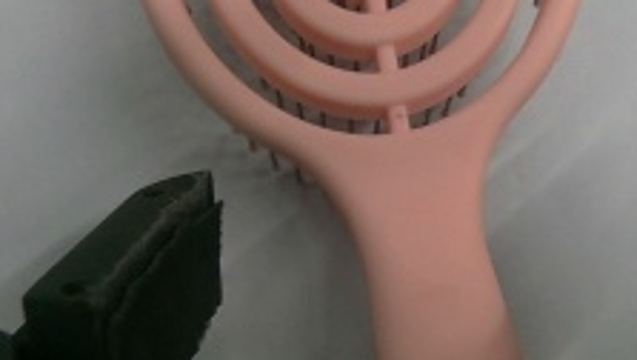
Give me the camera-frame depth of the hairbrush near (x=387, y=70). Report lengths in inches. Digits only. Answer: 3.8
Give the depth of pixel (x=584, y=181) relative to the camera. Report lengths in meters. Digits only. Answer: 0.122
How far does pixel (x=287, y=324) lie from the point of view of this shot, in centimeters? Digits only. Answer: 11.4
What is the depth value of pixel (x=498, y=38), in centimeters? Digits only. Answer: 9.7
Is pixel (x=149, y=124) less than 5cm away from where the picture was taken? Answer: no
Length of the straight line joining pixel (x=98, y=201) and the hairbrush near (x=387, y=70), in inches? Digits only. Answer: 2.4
